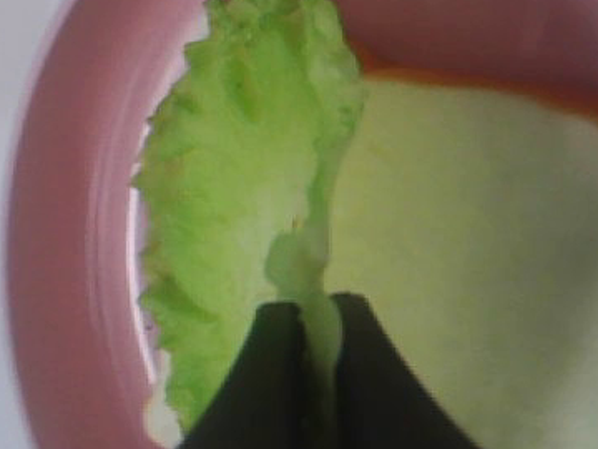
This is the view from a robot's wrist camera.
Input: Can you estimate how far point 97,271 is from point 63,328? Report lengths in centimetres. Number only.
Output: 1.6
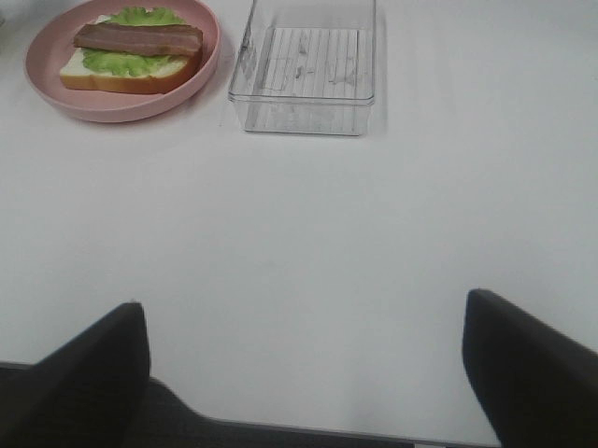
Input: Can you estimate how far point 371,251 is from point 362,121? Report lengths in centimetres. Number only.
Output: 12.9
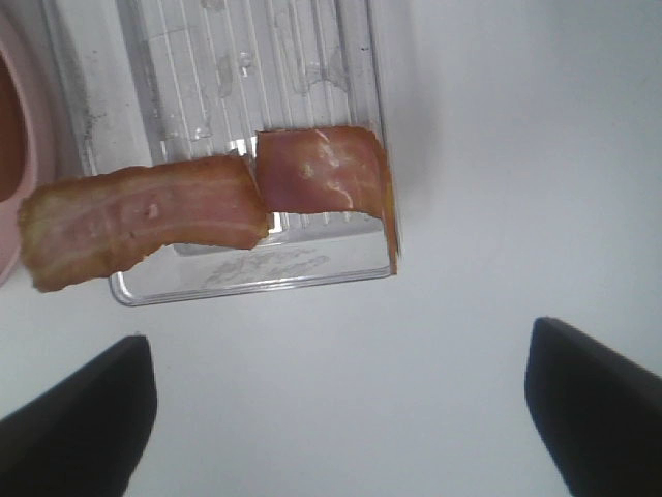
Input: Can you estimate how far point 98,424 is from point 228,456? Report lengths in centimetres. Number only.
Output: 24.1
